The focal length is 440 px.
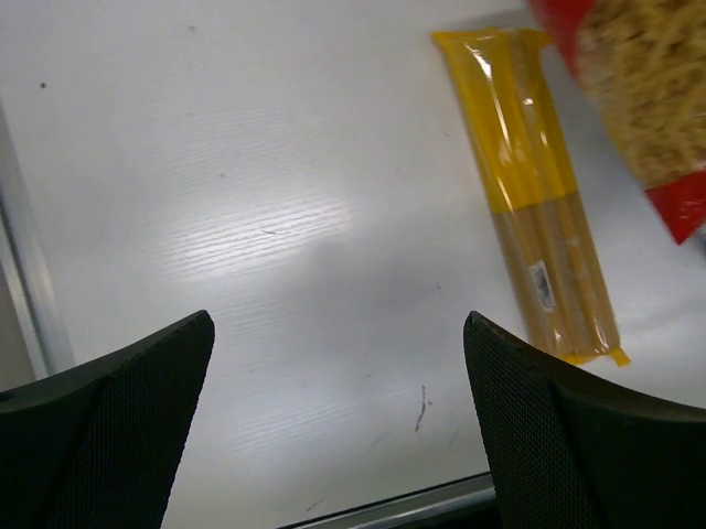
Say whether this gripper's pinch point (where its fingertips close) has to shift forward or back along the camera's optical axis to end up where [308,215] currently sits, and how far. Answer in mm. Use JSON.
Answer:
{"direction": "forward", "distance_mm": 200}

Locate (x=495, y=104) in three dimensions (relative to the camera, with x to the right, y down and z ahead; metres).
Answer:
(0.110, -0.126, 0.331)

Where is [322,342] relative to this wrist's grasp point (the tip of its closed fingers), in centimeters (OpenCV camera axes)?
(-1.9, 4.4, 20.7)

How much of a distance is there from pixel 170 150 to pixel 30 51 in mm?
126

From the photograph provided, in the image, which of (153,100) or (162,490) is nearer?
(162,490)

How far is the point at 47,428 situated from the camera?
6.9 centimetres

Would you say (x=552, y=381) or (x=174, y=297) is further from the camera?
(x=174, y=297)

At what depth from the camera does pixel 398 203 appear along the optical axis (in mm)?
355

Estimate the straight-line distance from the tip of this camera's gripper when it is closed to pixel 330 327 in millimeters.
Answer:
210

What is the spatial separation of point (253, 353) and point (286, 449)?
86 mm

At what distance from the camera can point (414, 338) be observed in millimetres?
362

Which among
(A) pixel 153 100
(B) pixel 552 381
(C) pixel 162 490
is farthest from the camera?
(A) pixel 153 100

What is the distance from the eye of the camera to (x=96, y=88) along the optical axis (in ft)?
1.087

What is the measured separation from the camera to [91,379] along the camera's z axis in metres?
0.086

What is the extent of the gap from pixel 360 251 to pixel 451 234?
0.078m

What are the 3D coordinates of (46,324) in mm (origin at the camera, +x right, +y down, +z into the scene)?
(-242, 44, 339)

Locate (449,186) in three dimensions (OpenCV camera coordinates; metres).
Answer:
(0.079, -0.067, 0.357)

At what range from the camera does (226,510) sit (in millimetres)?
358

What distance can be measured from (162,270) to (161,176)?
0.242ft

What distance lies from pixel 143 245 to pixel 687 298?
467 millimetres

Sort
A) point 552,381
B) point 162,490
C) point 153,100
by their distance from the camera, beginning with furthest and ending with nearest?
1. point 153,100
2. point 162,490
3. point 552,381

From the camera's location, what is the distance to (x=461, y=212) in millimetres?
359

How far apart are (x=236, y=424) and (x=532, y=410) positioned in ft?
1.028

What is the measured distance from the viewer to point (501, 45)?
32.4cm

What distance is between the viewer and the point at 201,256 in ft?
1.131

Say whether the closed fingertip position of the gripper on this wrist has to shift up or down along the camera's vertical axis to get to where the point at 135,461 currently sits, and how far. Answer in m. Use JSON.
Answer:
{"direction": "down", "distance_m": 0.027}

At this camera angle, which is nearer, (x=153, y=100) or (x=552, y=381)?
(x=552, y=381)
